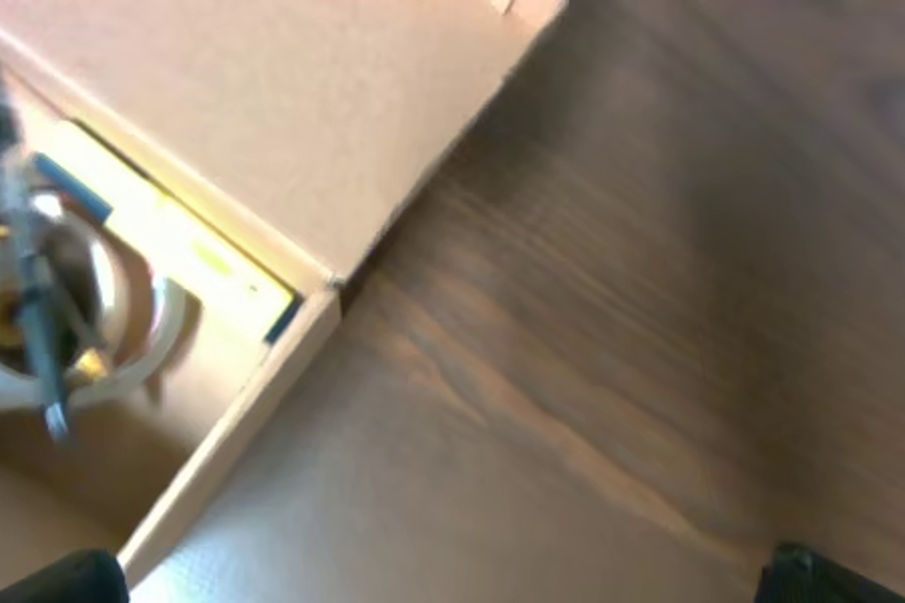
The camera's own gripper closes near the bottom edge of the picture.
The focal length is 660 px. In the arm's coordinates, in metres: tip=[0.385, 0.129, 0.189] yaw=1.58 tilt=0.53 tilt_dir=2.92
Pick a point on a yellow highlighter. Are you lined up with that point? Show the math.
Yellow highlighter: pixel (192, 254)
Spot straight below the gripper: (375, 476)
Gap right in the picture ≈ -0.073 m
Gap up in the picture ≈ 0.088 m
Picture right, in the arm's axes = (cos(yaw), sin(yaw)) = (cos(1.58), sin(1.58)) = (-0.009, 1.000)
Picture up, in the arm's axes = (-sin(yaw), cos(yaw)) = (-1.000, -0.009)
Move = gap right × picture right + gap up × picture up = -0.073 × (-0.009, 1.000) + 0.088 × (-1.000, -0.009) = (-0.087, -0.074) m
Goal = tip + move = (0.385, 0.129) + (-0.087, -0.074) = (0.298, 0.055) m
Distance to move = √((-0.087)² + (-0.074)²) = 0.114 m
Lined up (within 0.02 m)? 0.114 ≥ 0.02, so no
